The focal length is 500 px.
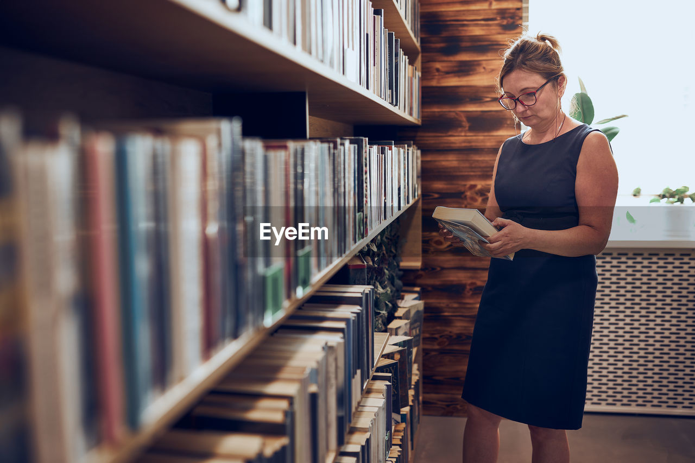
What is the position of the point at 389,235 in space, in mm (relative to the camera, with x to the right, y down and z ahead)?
(216, 22, 2580)

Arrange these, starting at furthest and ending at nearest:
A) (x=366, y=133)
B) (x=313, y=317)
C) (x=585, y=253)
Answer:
(x=366, y=133) → (x=585, y=253) → (x=313, y=317)

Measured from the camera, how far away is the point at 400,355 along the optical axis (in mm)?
2008

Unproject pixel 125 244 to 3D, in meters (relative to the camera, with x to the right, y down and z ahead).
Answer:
(-0.17, 0.01, 0.38)

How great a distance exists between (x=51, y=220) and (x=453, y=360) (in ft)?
9.44

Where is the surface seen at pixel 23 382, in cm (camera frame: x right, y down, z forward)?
(-20, 9, 31)

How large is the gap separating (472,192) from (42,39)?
2540 millimetres

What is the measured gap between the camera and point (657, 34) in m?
2.99

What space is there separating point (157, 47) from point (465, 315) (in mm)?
2607

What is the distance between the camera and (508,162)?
1831 mm

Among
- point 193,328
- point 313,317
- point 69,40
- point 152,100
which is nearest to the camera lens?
point 193,328

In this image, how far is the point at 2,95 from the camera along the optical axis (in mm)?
586

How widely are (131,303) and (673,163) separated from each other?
11.3ft

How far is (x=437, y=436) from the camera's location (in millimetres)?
2691

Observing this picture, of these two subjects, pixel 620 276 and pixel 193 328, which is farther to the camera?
pixel 620 276

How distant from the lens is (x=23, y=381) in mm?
306

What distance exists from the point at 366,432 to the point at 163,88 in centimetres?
89

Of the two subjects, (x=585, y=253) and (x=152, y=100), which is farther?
(x=585, y=253)

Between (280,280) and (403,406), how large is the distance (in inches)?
64.1

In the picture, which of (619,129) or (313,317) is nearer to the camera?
(313,317)

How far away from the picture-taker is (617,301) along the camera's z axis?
9.35 feet

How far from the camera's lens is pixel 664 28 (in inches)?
118

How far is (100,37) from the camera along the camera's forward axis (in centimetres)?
57
